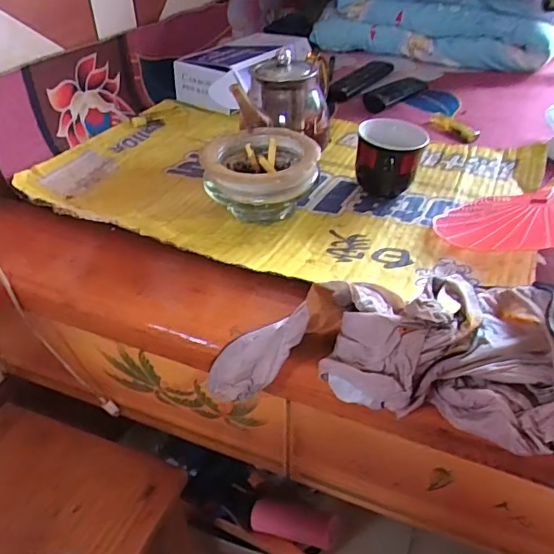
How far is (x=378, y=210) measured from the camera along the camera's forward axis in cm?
53.0

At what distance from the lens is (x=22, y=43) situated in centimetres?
53.0

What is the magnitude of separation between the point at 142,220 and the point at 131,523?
286 millimetres

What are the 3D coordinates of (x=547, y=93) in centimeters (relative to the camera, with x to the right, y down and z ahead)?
(41.3, -28.1, 80.2)

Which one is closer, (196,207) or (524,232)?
(524,232)

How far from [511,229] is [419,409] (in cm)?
23.3

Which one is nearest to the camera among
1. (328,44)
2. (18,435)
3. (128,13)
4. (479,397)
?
(479,397)

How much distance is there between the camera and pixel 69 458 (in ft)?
1.847

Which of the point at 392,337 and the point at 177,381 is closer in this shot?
the point at 392,337

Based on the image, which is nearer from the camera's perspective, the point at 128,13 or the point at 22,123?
the point at 22,123

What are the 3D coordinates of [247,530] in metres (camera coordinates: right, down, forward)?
(-0.044, 0.374, 0.771)

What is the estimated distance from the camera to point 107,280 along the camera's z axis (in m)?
0.436

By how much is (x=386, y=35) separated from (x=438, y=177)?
0.466 metres

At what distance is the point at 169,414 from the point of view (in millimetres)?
508

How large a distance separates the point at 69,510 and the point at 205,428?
0.161m

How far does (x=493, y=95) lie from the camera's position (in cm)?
83.2

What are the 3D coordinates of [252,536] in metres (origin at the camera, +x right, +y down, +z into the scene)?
(-0.036, 0.383, 0.774)

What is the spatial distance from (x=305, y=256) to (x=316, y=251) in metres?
0.016

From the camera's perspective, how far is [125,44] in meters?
0.675

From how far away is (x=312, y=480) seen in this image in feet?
1.579

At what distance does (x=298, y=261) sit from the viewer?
44.7 cm

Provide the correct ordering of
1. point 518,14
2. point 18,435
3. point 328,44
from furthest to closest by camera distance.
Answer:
point 328,44 > point 518,14 > point 18,435

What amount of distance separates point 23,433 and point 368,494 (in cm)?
38.3
